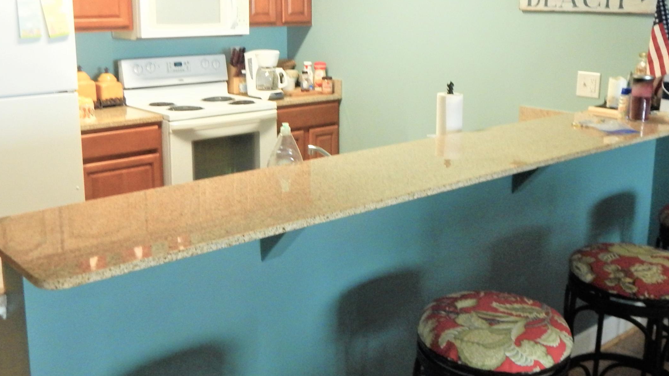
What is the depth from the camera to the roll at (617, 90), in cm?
320.9
